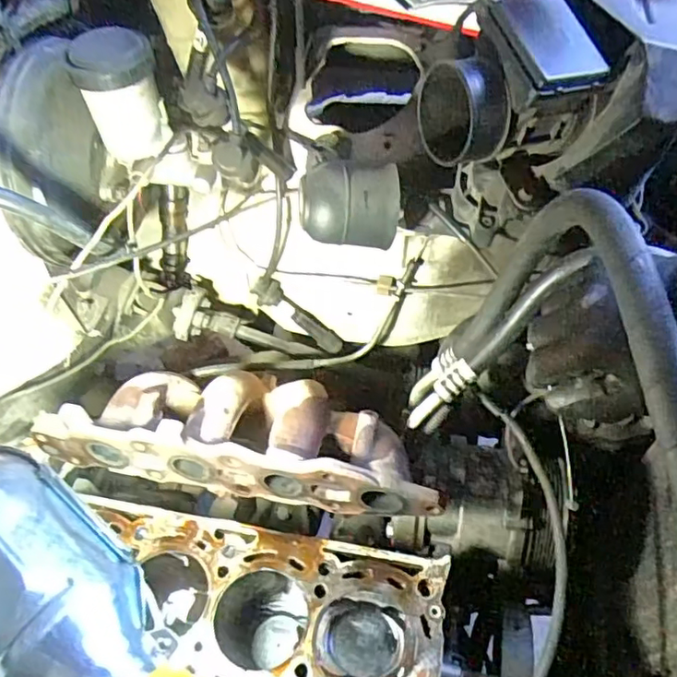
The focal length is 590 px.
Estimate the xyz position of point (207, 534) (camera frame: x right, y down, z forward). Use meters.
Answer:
(-0.114, 0.172, 0.512)

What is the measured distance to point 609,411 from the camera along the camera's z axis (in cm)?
40.2

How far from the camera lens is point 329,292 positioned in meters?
0.693

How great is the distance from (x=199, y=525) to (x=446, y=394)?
0.247m

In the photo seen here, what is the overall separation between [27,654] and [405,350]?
540mm

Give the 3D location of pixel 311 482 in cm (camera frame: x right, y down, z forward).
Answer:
(-2.2, 11.9, 48.1)

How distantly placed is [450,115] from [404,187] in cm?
9.9

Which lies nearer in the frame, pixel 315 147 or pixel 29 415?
pixel 315 147

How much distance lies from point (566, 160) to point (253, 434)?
387 mm

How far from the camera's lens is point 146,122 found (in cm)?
51.8

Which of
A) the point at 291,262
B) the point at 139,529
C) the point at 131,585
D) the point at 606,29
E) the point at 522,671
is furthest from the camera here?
the point at 291,262

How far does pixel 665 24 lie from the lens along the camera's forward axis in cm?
38.5

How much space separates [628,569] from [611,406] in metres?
0.347

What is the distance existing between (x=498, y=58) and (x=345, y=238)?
0.589ft

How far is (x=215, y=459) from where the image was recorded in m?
0.489

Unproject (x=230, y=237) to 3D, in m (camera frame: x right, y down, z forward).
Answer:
(-0.124, -0.115, 0.668)

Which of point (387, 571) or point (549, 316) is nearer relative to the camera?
point (549, 316)

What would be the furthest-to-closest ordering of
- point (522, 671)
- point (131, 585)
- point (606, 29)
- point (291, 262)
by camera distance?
point (291, 262) > point (522, 671) > point (606, 29) > point (131, 585)

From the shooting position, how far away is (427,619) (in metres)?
0.457

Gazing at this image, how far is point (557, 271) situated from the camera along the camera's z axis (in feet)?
1.530

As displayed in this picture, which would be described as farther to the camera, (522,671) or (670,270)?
(522,671)

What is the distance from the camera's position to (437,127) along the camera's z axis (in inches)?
17.73

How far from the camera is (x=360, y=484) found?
46.6 cm
